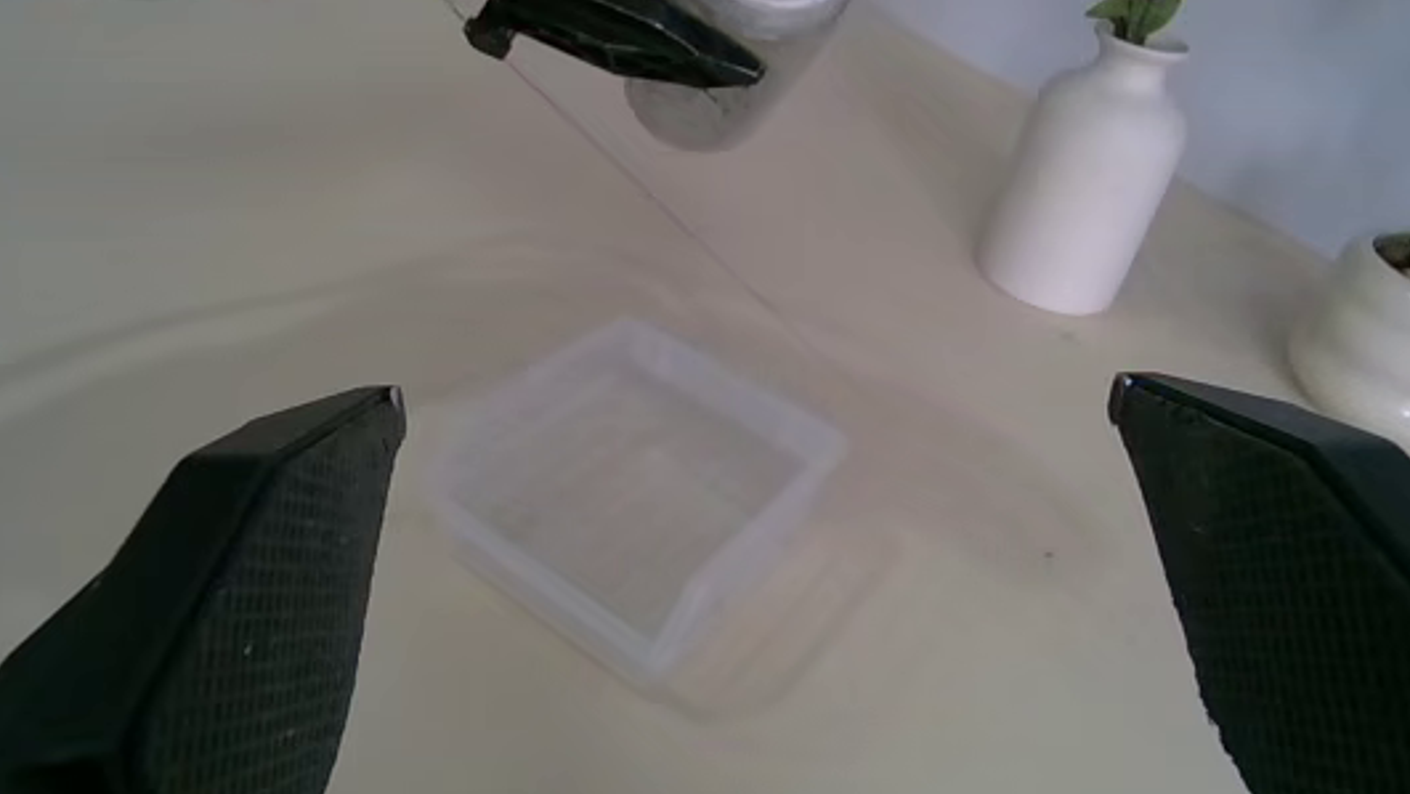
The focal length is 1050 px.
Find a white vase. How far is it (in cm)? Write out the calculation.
Location: (1076, 184)
Opposite edges: (1030, 304), (1144, 50)
Span in pixels = √((1144 - 1030)² + (304 - 50)²) = 278 px
True span ≈ 14.0 cm
Depth = focal length × true span / span in pixels = 1050 × 14.0 / 278 = 52.9 cm
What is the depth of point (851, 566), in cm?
37.8
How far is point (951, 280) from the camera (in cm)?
56.9
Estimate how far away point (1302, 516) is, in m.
0.073
